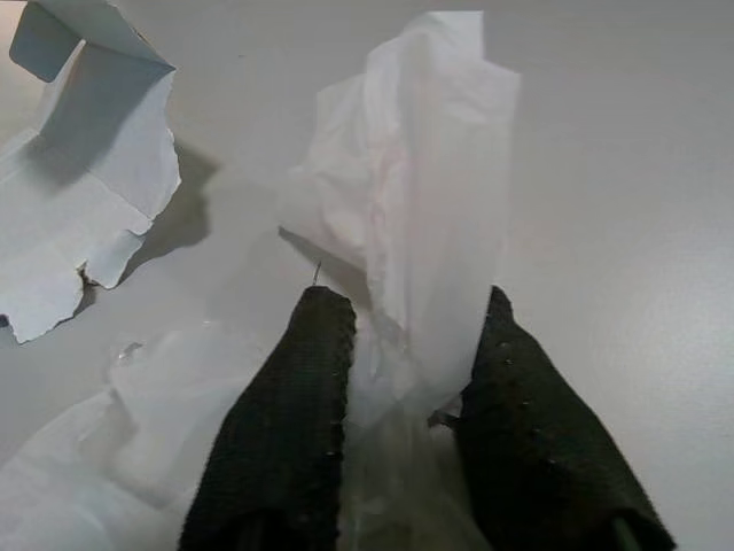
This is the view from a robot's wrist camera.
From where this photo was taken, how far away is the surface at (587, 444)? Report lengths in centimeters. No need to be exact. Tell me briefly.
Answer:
The surface at (587, 444) lies at roughly 6 cm from the camera.
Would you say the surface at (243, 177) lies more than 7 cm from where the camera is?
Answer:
yep
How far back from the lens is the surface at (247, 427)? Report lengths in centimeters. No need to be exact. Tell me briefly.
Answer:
Along the camera's viewing axis, the surface at (247, 427) is 6 cm out.
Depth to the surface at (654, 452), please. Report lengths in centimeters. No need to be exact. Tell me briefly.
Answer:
The distance from the camera to the surface at (654, 452) is 8 cm.
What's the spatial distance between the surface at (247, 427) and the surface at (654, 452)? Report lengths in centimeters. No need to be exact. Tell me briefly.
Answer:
The real-world distance between the surface at (247, 427) and the surface at (654, 452) is approximately 7 cm.
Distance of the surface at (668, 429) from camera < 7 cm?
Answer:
nope
